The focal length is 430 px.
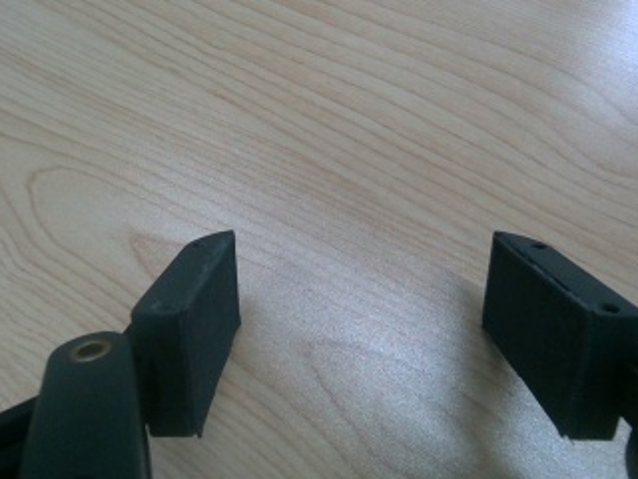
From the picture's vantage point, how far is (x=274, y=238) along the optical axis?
0.390 feet

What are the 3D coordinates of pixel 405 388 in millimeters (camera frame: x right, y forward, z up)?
(20, 99, -34)

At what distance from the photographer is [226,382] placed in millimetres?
100

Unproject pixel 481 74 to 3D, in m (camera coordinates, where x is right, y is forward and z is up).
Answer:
(0.057, 0.151, 0.058)

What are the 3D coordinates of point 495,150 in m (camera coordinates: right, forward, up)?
(0.055, 0.134, 0.028)

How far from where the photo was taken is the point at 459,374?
0.100m

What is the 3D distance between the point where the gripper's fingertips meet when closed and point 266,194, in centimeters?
3.6

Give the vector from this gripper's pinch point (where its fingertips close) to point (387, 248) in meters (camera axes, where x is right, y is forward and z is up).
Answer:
(0.008, 0.005, 0.006)

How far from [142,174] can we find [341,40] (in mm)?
88

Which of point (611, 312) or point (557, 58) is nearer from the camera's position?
point (611, 312)

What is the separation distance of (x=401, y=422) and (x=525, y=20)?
0.157 metres

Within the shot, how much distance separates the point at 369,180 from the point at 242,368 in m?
0.064

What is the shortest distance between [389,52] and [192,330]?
0.132m

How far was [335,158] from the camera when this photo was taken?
0.132m

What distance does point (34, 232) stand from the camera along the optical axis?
12.1 centimetres

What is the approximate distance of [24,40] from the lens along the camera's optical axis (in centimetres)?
16.3

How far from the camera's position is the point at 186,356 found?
0.201 feet

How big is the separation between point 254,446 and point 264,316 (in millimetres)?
29

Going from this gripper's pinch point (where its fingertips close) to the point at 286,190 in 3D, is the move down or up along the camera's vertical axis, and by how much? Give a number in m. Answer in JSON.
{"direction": "up", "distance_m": 0.023}

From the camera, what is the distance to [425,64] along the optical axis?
0.153 m

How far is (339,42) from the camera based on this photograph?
0.160 metres

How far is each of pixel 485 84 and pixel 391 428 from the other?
116 mm

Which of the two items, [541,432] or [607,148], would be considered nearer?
[541,432]

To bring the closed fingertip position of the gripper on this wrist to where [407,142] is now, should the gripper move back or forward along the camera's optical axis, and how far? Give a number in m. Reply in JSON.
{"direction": "forward", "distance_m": 0.023}

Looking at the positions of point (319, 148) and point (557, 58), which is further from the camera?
point (557, 58)

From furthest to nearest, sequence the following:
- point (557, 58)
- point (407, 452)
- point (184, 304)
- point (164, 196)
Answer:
1. point (557, 58)
2. point (164, 196)
3. point (407, 452)
4. point (184, 304)

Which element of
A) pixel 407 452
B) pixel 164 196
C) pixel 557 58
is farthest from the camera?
pixel 557 58
